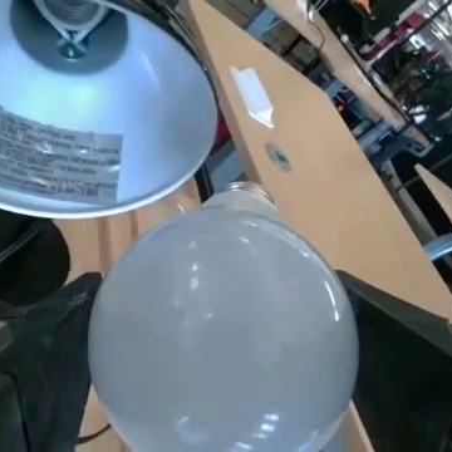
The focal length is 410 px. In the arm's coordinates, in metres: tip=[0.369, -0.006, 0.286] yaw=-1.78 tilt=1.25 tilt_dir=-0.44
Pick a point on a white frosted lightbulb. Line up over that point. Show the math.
White frosted lightbulb: pixel (215, 333)
Where the gripper would land: (217, 292)
Offset right in the image ≈ -0.012 m
Offset up in the image ≈ -0.023 m
Image right, in the arm's axes = (cos(yaw), sin(yaw)) = (cos(-1.78), sin(-1.78)) = (-0.208, -0.978)
Image up, in the arm's axes = (-sin(yaw), cos(yaw)) = (0.978, -0.208)
Move = offset right × image right + offset up × image up = -0.012 × (-0.208, -0.978) + (-0.023) × (0.978, -0.208) = (-0.020, 0.017) m
Goal = tip + move = (0.369, -0.006) + (-0.020, 0.017) = (0.349, 0.011) m
Length of the move = √((-0.020)² + 0.017²) = 0.026 m
Lined up before the move (within 0.02 m)? 0.026 ≥ 0.02, so no
